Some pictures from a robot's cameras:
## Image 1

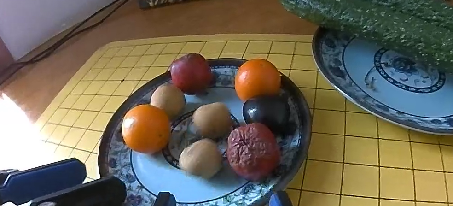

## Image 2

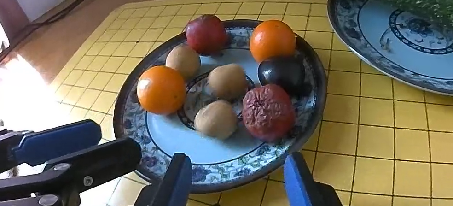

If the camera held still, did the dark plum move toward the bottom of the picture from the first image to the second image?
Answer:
no
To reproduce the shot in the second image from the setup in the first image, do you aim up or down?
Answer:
down
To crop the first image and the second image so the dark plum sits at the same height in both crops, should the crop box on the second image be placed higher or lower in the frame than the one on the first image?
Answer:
higher
